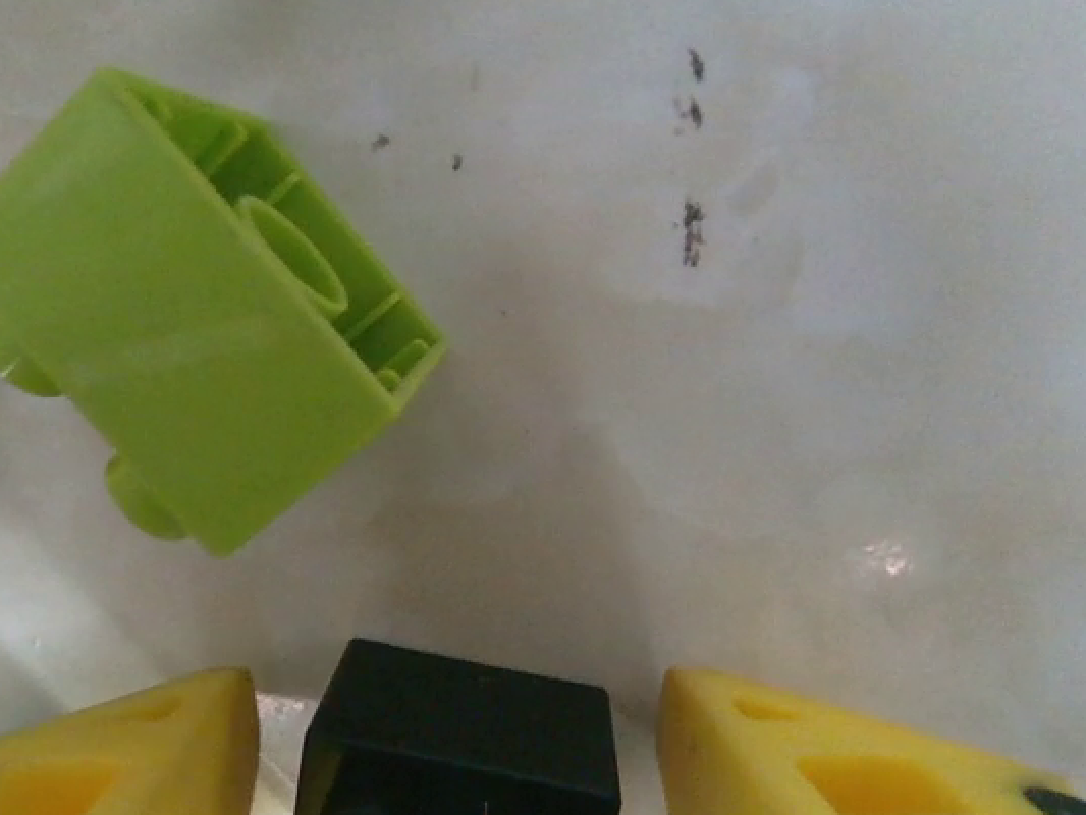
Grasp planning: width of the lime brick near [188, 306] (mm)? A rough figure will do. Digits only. 31
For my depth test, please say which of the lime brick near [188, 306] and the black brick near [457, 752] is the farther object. black brick
